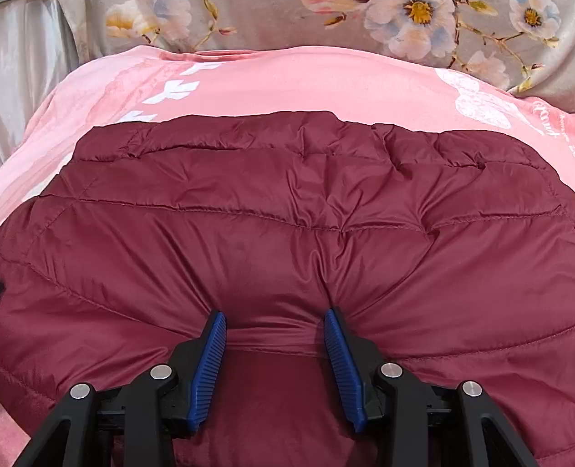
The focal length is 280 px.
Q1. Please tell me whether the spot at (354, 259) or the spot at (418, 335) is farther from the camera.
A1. The spot at (354, 259)

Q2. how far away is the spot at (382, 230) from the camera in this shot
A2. 0.132 metres

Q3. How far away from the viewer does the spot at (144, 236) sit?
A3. 0.136 metres

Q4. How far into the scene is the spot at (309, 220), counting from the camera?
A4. 0.141 metres

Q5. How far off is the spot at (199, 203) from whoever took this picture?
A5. 0.150 metres

